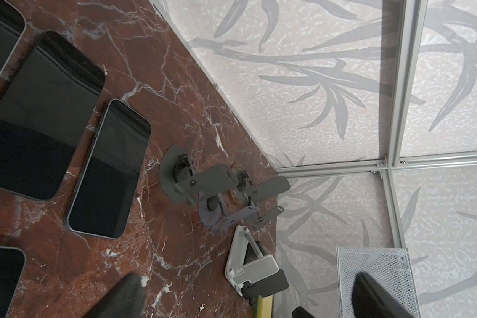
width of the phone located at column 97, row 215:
6.5 cm
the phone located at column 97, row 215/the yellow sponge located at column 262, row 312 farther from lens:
The yellow sponge
